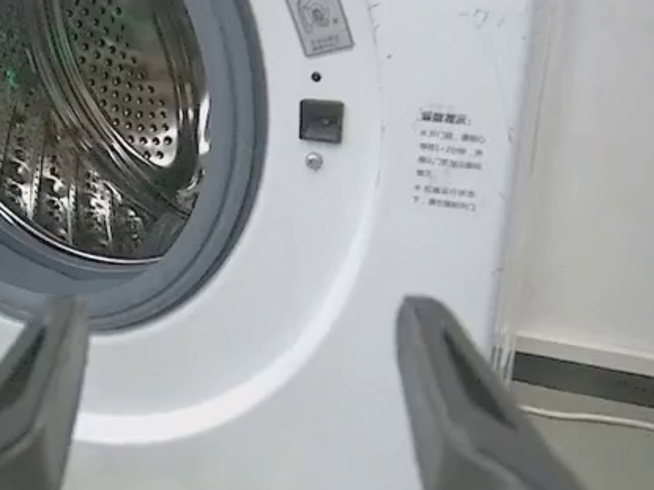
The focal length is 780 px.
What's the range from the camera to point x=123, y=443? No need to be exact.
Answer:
Around 0.52 m.
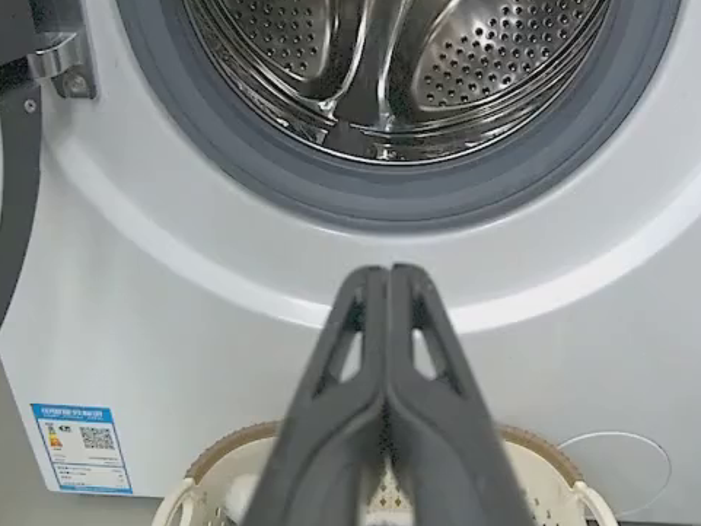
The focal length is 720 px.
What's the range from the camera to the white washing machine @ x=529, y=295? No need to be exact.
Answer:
Around 0.51 m.
